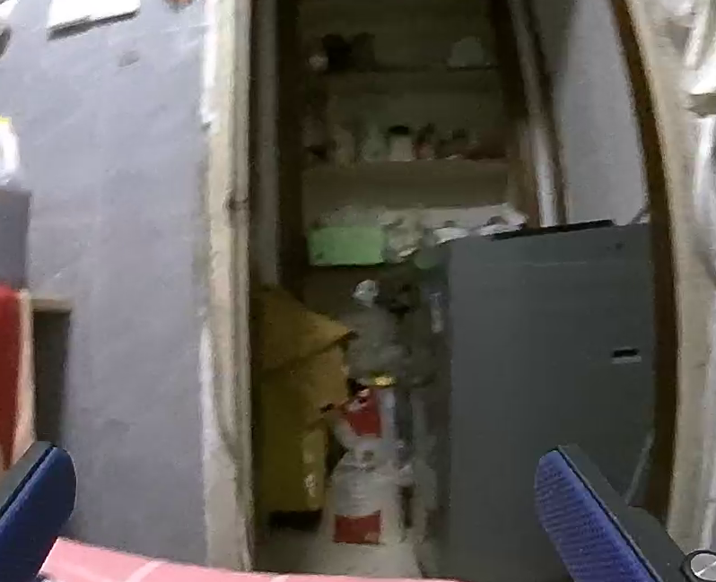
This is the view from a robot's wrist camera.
- I want to know how far the dark grey metal cabinet near [545, 388] is from the camera. Reply in plain English.
- About 107.5 centimetres.
- Report the depth value at the dull grey-violet plastered wall near [123, 189]. Reply in plain English.
- About 74.6 centimetres.
- Range to the surface at [90, 91]? Reply in plain English.
- Depth: 75.6 centimetres.
- Which of the surface at [509, 561] or the surface at [18, 108] is the shorter distance from the camera? Reply in plain English.
- The surface at [18, 108], I think.
- At what distance from the camera does the surface at [488, 376] appear? Reply in plain English.
- It's about 107.2 centimetres away.
- Along the viewing direction, how far away is the surface at [247, 292]? Reply in plain English.
- 79.3 centimetres, roughly.
- Depth to the surface at [417, 65], please. Reply in plain English.
- It's 201.8 centimetres away.
- Estimate depth: the surface at [581, 514]. Reply in plain English.
- I'd estimate 9.2 centimetres.
